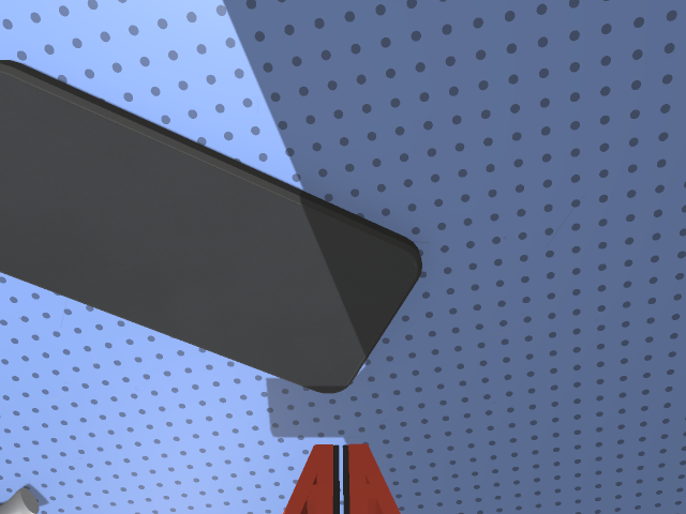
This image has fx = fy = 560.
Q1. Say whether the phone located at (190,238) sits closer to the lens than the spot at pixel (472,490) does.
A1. Yes

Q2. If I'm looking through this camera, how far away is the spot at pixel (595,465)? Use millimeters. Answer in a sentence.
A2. The spot at pixel (595,465) appears at a camera distance of 232 millimeters.

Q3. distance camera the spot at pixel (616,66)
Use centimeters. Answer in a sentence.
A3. From the viewpoint of this photo, the spot at pixel (616,66) is 15.6 centimeters away.

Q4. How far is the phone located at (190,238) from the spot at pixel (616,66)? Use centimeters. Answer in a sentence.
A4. Measured in 3D, the distance from the phone located at (190,238) to the spot at pixel (616,66) is 13.3 centimeters.

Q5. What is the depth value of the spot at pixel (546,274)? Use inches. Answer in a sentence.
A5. Relative to the camera, the spot at pixel (546,274) sits at a depth of 7.4 inches.

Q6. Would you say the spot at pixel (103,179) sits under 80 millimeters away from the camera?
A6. No

